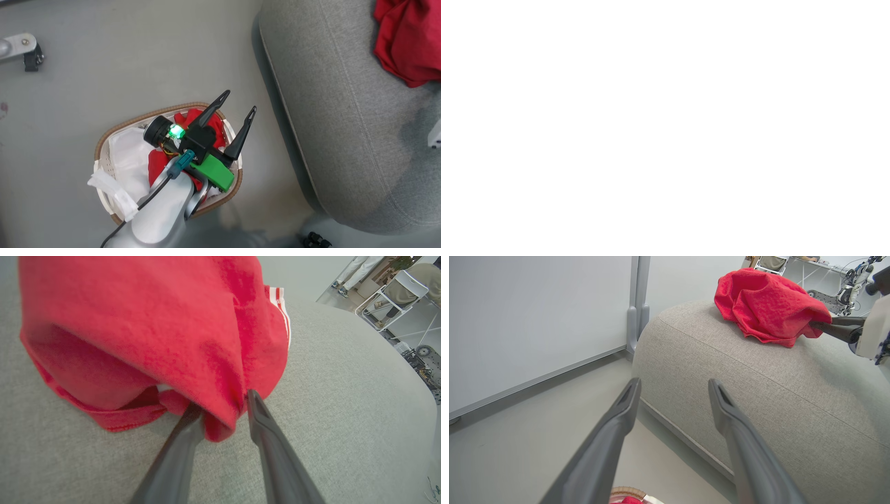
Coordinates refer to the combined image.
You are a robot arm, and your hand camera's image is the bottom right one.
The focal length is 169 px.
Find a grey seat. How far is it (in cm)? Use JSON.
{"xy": [759, 393], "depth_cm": 27.0}
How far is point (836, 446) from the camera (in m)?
0.23
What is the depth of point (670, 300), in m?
0.79
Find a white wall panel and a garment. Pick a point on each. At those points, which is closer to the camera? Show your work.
White wall panel: at (535, 325), depth ~ 40.4 cm
Garment: at (769, 304), depth ~ 28.0 cm
Compare the depths: 28.0 < 40.4
Answer: garment
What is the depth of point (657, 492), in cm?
39.2
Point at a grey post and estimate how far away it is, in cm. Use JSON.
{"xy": [636, 308], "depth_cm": 65.0}
